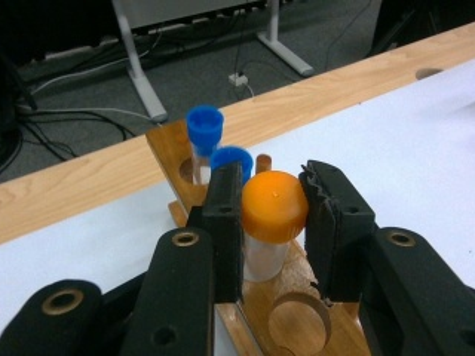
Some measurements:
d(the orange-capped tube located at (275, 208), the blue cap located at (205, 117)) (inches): 3
